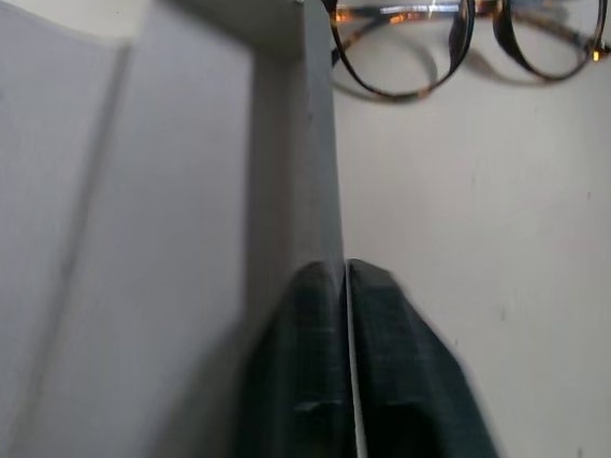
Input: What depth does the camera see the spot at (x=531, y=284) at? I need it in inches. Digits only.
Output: 4.8
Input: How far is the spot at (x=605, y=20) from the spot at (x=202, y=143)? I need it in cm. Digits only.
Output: 15.9
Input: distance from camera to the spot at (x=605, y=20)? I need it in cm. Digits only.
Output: 16.3
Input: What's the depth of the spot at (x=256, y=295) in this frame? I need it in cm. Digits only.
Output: 9.8
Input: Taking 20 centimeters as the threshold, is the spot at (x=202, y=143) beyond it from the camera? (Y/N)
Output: N
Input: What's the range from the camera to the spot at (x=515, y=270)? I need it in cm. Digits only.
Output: 12.2
